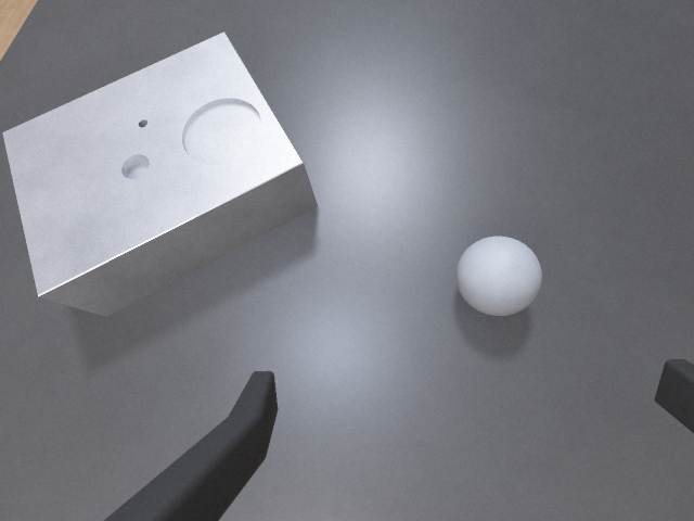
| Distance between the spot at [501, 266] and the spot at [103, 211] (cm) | 20 |
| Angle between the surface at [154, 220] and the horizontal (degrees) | 0 |
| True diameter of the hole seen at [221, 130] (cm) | 4 |
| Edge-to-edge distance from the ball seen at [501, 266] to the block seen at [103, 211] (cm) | 9 |
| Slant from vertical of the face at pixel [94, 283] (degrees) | 0 |
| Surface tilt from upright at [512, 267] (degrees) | 83 |
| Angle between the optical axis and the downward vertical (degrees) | 21 |
